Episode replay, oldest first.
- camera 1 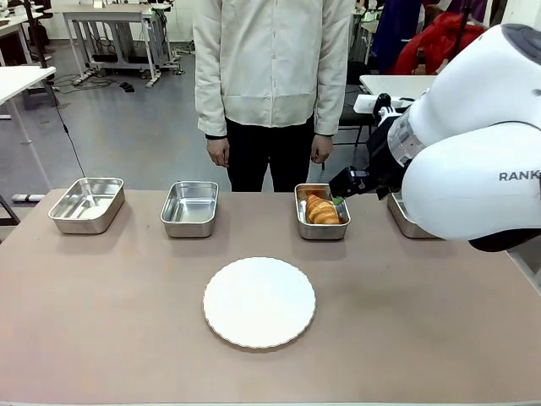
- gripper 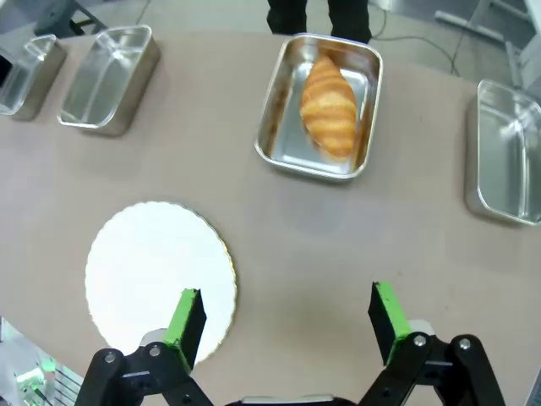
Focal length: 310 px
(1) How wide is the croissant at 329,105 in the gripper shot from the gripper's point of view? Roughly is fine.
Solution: 7 cm
